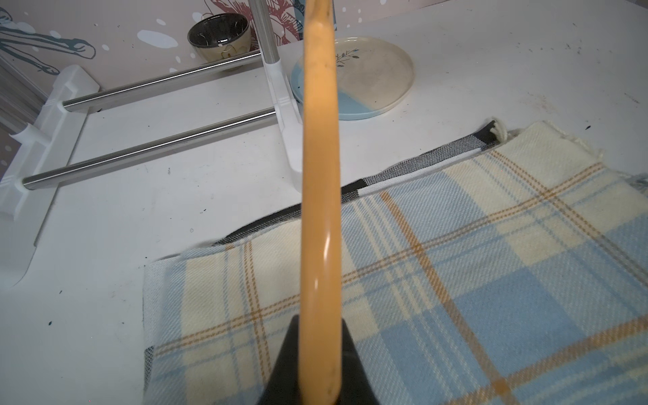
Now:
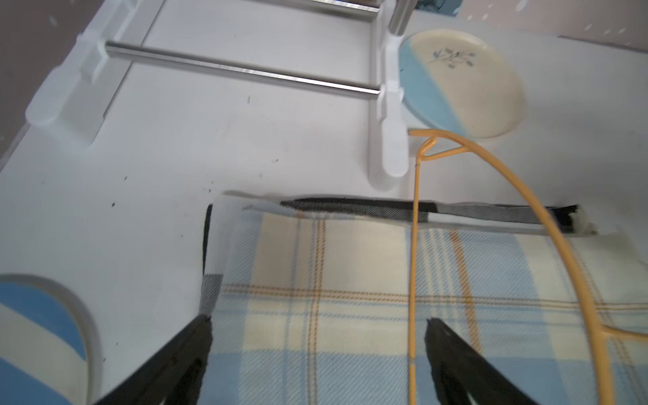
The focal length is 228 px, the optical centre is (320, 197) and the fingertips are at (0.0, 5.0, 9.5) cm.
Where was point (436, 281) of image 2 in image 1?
[381, 244]
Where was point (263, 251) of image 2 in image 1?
[192, 297]
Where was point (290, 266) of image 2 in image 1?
[221, 299]
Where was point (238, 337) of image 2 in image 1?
[181, 400]
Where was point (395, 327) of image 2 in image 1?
[356, 307]
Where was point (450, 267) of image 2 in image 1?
[390, 225]
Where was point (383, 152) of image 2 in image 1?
[288, 156]
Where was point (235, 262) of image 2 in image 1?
[163, 321]
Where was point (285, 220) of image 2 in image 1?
[211, 258]
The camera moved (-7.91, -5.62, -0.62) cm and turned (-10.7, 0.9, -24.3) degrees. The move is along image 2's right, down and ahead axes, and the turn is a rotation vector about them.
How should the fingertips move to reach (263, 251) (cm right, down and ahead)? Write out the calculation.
Same point in image 1: (192, 297)
Lens distortion: small
With the camera's turn undone = (192, 297) rotated by (10.7, -0.9, 24.3) degrees = (172, 193)
Shift in x = 172 - 263 = -91 px
Pixels from centre = 172 - 320 = -148 px
Depth = (focal length · move right - pixels from centre · move ahead) / shift = (228 · (-7.91) - (-148) · (-0.62)) / (-91) = (-1803.48 - 91.76) / (-91) = -1895.24 / (-91) = 20.8 cm
Right of the camera ≈ -5.1 cm
Down from the camera ≈ 4.6 cm
From the fingertips = (right, down, depth) - fingertips = (-5.1, 4.6, 20.8) - (0.0, 5.0, 9.5) = (-5.1, -0.4, 11.3) cm
Between the fingers? no
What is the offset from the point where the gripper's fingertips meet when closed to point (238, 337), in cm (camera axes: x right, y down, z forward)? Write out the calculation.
Same point in image 1: (181, 400)
Lens distortion: small
With the camera's turn undone = (181, 400) rotated by (10.7, -0.9, 24.3) degrees = (135, 272)
Shift in x = 135 - 238 = -103 px
Pixels from centre = 135 - 320 = -185 px
Depth = (focal length · move right - pixels from centre · move ahead) / shift = (228 · (-7.91) - (-185) · (-0.62)) / (-103) = (-1803.48 - 114.7) / (-103) = -1918.18 / (-103) = 18.6 cm
Right of the camera ≈ -6.6 cm
Down from the camera ≈ 10.7 cm
From the fingertips = (right, down, depth) - fingertips = (-6.6, 10.7, 18.6) - (0.0, 5.0, 9.5) = (-6.6, 5.7, 9.1) cm
Between the fingers? no
